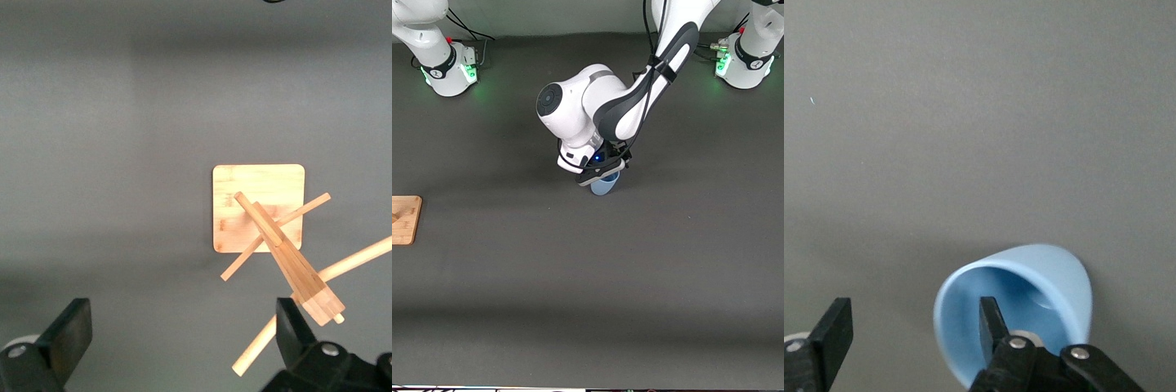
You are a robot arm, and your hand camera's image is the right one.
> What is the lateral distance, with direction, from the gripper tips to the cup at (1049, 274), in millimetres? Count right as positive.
+76
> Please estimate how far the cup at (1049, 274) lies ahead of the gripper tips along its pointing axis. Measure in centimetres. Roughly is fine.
3
